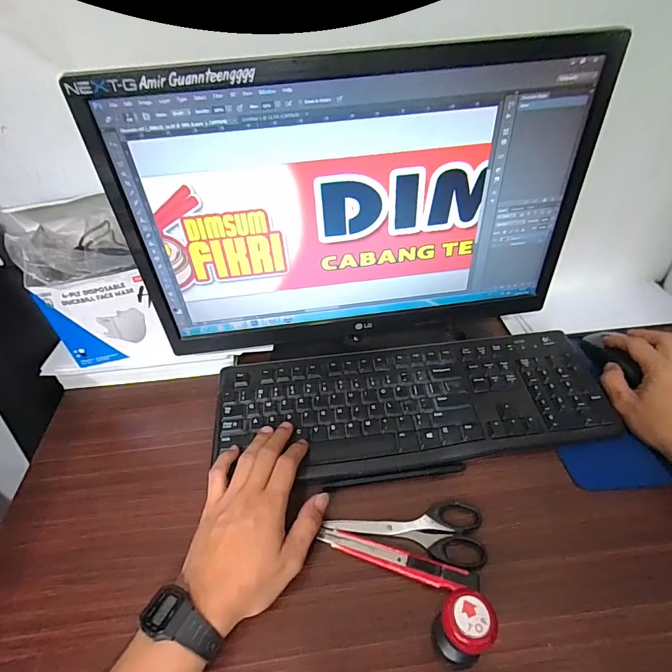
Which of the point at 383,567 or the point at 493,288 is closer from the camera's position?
the point at 383,567

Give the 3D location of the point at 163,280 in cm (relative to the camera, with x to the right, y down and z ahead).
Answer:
(-17.3, -5.6, 40.0)

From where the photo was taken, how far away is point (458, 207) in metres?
0.39

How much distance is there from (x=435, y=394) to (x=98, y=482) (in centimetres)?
38.4

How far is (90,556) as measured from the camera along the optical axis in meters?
0.38

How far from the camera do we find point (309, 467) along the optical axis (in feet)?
1.36

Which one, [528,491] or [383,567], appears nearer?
[383,567]

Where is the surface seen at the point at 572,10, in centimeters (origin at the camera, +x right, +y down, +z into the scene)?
(29.5, -40.5, 49.8)

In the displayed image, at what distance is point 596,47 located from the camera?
31.9 cm

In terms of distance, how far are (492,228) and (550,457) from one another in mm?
246

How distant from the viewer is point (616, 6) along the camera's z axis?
0.47 m

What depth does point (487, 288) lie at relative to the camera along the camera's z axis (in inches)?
18.03

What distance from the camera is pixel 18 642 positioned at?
0.32m

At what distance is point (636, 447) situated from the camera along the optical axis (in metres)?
0.42

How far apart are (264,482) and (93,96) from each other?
13.37 inches

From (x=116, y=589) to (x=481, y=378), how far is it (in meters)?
0.42

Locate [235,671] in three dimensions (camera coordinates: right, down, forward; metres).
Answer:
(-0.078, 0.260, 0.309)

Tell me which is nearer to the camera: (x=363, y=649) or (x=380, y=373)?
(x=363, y=649)

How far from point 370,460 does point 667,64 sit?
562 millimetres

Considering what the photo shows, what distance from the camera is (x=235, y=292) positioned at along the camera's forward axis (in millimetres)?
420

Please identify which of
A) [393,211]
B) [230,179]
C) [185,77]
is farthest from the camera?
[393,211]

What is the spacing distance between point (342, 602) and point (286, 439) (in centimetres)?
15.0

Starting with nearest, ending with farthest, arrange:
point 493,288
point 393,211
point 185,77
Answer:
point 185,77 → point 393,211 → point 493,288
